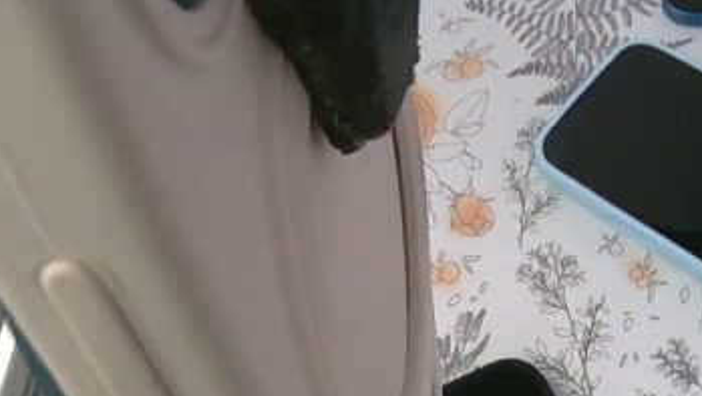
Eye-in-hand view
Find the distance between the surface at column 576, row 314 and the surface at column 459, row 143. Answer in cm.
Just about 9 centimeters.
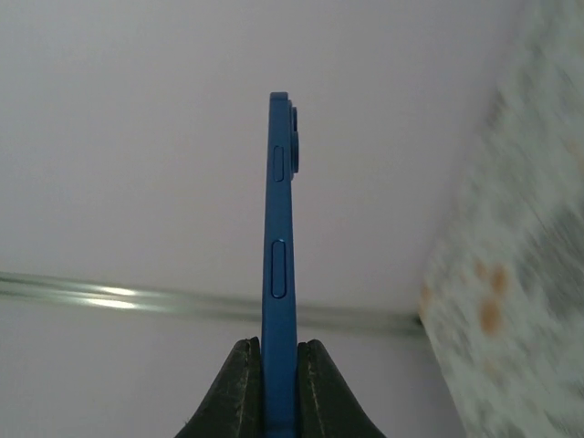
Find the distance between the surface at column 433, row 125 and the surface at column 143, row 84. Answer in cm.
Just about 35 centimeters.
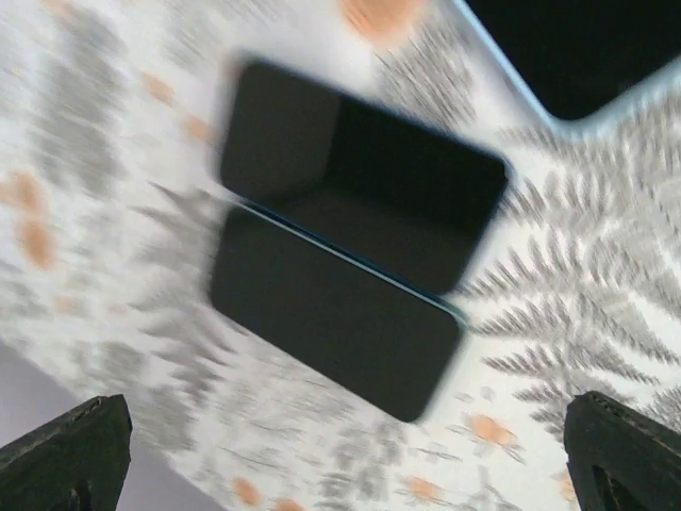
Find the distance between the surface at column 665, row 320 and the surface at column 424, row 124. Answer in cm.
Just about 13 centimeters.
